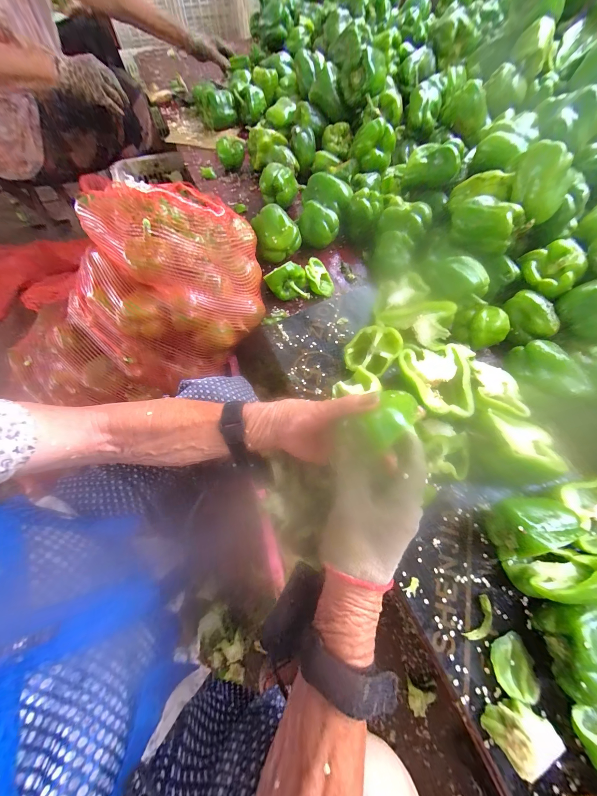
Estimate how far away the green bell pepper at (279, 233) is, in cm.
53.9
